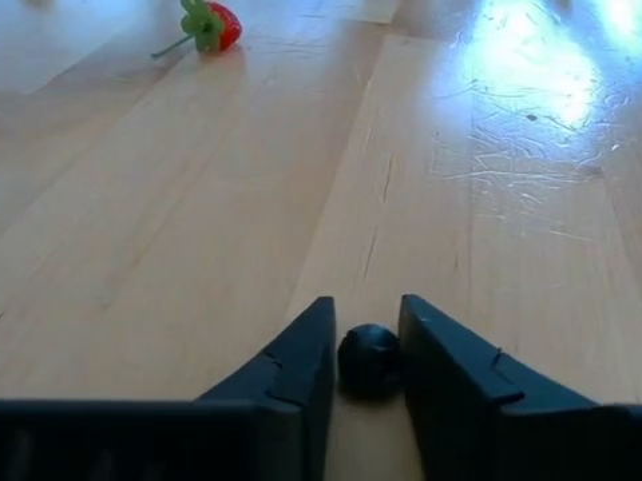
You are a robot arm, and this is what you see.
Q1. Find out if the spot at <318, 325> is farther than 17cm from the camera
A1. no

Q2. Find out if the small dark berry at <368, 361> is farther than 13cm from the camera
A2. no

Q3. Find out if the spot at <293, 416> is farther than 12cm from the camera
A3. no

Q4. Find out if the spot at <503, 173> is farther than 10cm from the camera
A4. yes

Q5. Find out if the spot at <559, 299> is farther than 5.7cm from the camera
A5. yes

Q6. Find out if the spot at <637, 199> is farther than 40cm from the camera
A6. no

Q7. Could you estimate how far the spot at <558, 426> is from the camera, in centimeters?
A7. 4.4cm

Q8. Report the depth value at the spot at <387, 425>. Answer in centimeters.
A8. 9.8cm

